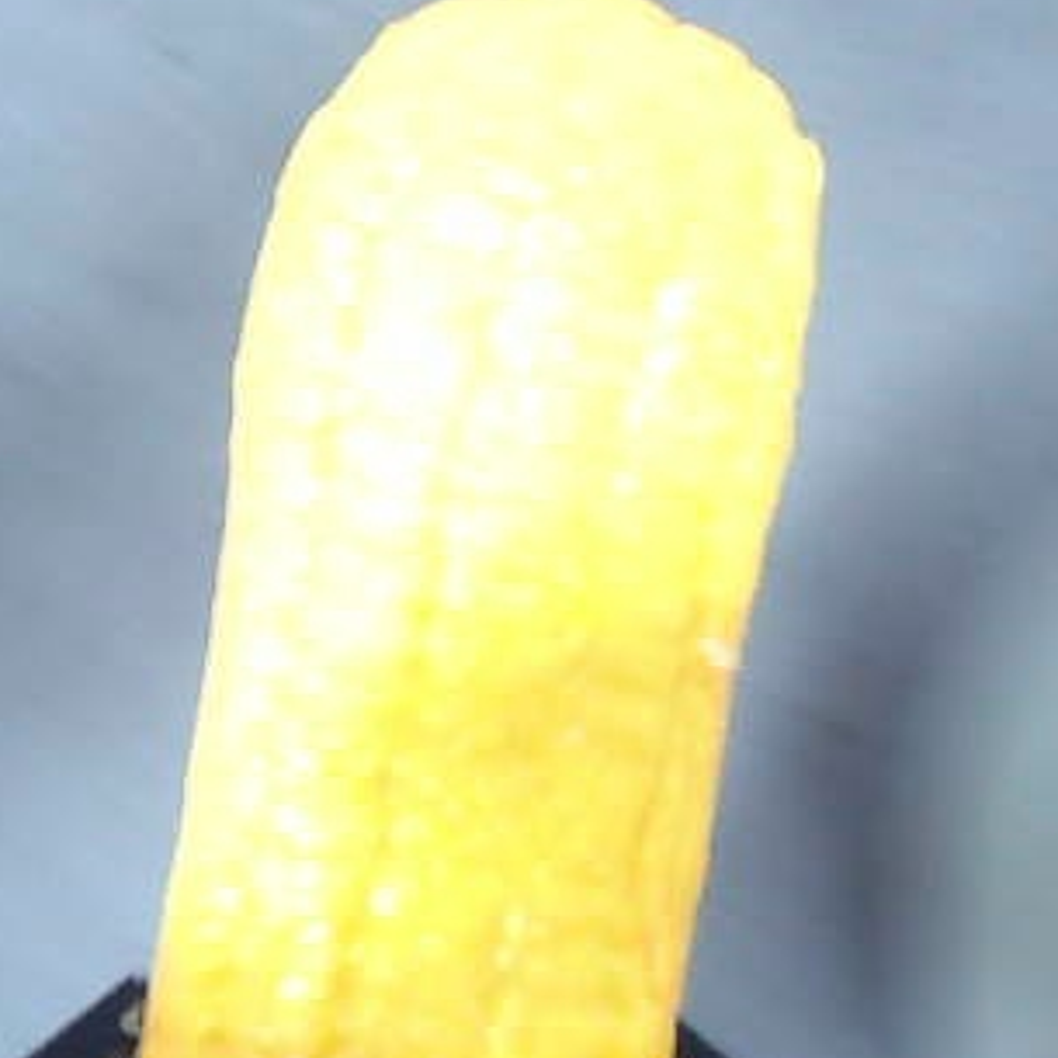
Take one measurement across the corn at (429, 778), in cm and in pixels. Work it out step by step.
True size ≈ 3.3 cm
Edges: (196, 745), (708, 819)
Size in pixels = sqrt((708 - 196)^2 + (819 - 745)^2) = 517 px
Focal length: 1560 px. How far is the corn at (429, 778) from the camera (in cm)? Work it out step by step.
Distance = focal length * true size / size in pixels = 1560 * 3.3 / 517 = 10.0 cm
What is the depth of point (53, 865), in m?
0.321
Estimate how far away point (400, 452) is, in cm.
9.5
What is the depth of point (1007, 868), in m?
0.326
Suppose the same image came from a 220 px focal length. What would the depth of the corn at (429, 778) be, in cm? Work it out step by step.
Distance = focal length * true size / size in pixels = 220 * 3.3 / 517 = 1.4 cm
